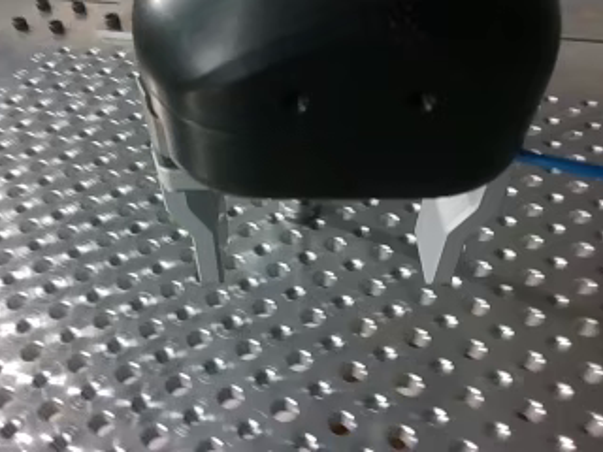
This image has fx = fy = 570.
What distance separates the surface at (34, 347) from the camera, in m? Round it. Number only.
0.22
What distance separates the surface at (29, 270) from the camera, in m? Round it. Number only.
0.24
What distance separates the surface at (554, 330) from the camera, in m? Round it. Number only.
0.22
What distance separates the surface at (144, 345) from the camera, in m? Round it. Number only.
0.22
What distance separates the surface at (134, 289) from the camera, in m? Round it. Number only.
0.24
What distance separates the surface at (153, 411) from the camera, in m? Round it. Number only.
0.20
